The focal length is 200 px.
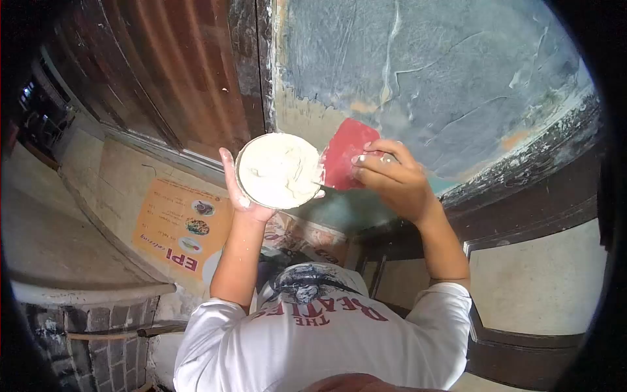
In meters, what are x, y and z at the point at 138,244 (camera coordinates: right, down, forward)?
(-1.469, 0.394, 1.268)

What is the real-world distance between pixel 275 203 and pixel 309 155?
116 millimetres

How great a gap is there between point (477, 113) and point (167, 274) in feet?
6.17

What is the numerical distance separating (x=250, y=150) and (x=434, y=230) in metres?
0.34

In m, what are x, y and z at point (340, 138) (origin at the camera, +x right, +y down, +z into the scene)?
(0.056, -0.097, 0.307)

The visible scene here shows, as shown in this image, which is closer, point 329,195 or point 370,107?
point 370,107

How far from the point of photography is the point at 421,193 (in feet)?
0.72

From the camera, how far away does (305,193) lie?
33.2 cm

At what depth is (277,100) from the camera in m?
0.46

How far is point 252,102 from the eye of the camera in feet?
1.68

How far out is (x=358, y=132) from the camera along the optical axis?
0.943 feet

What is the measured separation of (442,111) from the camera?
30.4cm

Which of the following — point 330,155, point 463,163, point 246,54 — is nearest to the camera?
point 330,155

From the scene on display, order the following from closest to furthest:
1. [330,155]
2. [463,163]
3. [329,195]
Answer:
[330,155] < [463,163] < [329,195]

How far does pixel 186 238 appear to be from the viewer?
138.4 centimetres

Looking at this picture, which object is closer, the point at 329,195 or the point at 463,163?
the point at 463,163

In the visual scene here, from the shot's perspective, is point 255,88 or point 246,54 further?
point 255,88

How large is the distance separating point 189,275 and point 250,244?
1.36 metres

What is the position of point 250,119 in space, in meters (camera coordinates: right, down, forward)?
(-0.181, -0.261, 0.601)

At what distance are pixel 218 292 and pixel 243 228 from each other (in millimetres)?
157

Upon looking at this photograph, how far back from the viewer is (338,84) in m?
0.36

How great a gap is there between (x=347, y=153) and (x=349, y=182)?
0.05m

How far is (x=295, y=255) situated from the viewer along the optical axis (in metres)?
1.43
